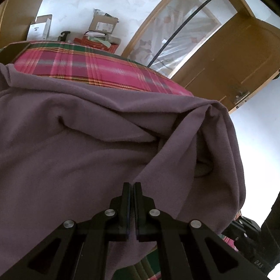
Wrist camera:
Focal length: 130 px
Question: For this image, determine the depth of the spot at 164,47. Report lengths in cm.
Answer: ~136.0 centimetres

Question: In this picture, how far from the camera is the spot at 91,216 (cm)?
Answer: ~11.2 centimetres

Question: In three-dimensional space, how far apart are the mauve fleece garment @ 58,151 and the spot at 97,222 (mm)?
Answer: ~96 millimetres

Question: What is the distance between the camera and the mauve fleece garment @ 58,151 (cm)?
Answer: ~12.5 centimetres

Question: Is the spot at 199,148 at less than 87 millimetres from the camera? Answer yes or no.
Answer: No

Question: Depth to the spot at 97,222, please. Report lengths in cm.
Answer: ~6.4 centimetres

